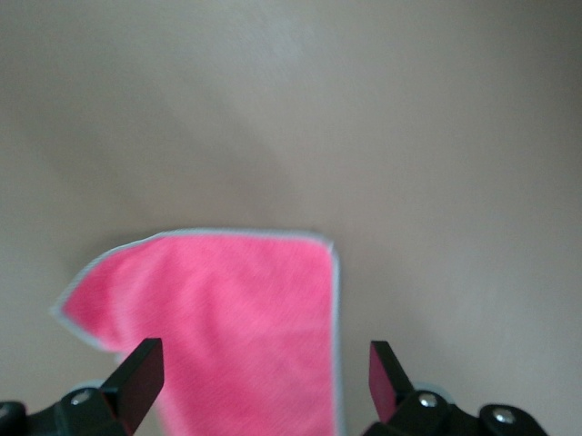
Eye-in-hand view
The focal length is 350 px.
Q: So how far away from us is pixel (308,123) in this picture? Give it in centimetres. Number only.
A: 26.1
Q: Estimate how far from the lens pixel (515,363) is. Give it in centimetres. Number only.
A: 27.0
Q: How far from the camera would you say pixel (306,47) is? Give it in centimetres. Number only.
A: 25.5
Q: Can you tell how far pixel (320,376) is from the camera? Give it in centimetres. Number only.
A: 28.1
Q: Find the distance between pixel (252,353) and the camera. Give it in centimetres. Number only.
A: 28.2
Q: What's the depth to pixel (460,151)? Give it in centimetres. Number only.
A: 25.6
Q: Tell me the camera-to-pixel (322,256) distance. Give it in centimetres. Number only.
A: 27.0
